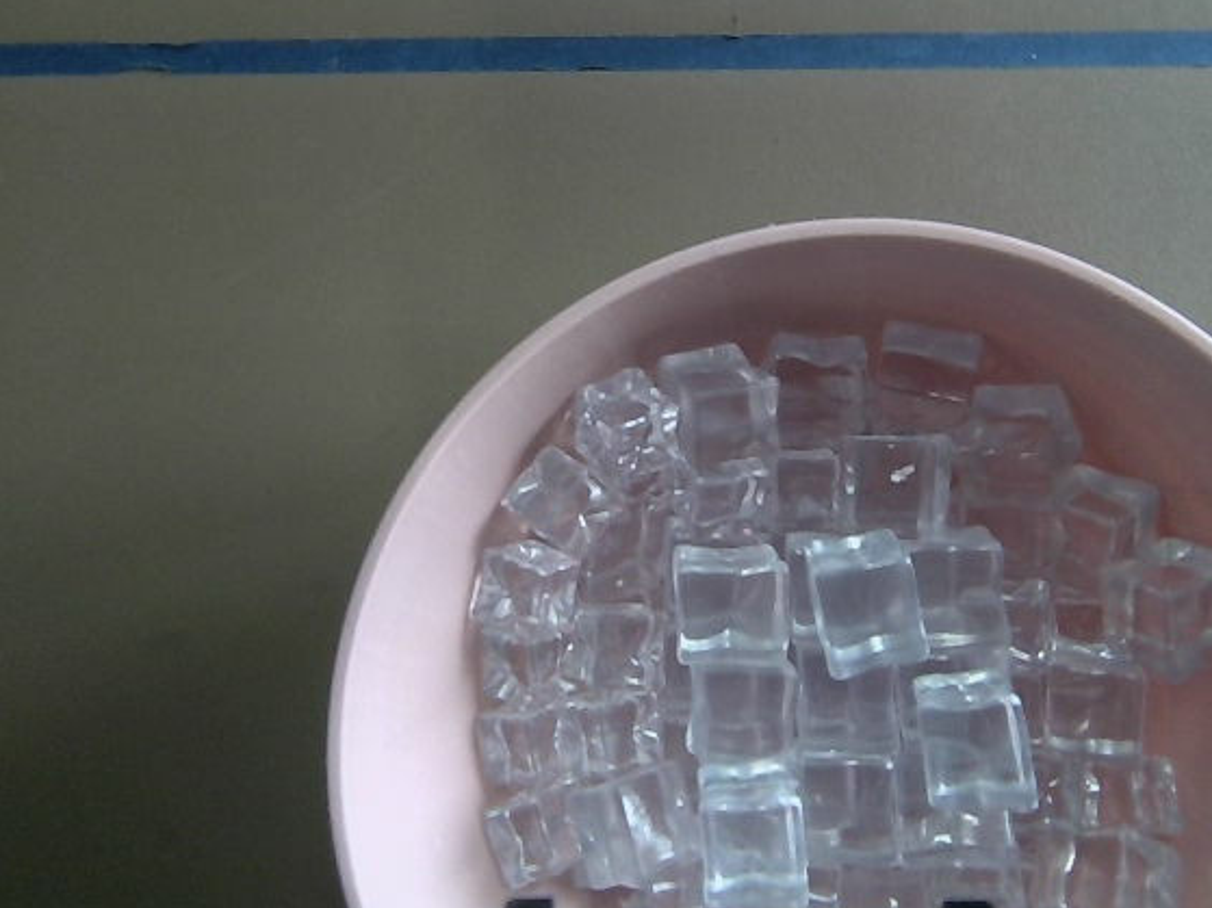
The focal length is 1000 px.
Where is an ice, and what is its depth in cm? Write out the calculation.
Location: (1174, 601)
Edges: (1175, 538), (1175, 679)
Span in the image = 679 − 538 = 141 px
Physical span ≈ 3.2 cm
Distance = focal length × physical span / span in the image = 1000 × 3.2 / 141 = 22.7 cm
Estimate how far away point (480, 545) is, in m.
0.236
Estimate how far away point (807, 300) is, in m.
0.223
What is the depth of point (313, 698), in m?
0.292
